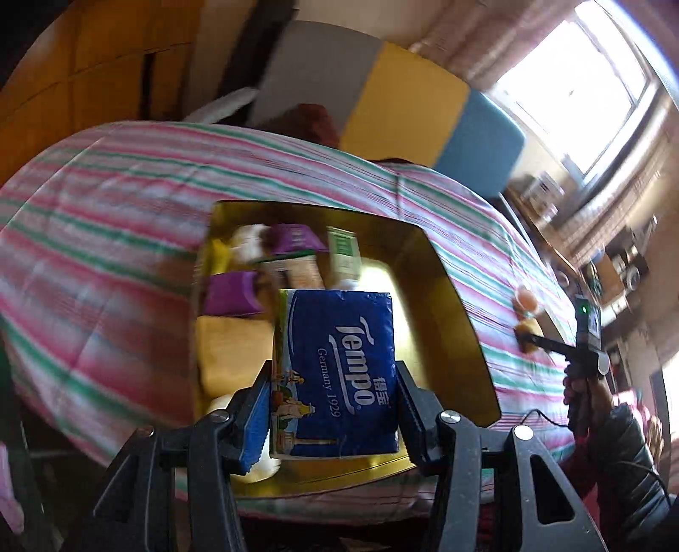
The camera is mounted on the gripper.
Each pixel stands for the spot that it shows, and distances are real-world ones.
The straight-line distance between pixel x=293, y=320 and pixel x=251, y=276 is 0.147 metres.
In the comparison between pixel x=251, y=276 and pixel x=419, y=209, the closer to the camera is pixel x=251, y=276.
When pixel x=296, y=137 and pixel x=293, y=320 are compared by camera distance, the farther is pixel x=296, y=137.
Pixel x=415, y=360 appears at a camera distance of 0.285 metres.
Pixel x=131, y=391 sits 0.164 metres from the camera.
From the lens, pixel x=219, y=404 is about 0.166 metres away.
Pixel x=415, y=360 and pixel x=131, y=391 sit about 0.295 metres from each other.
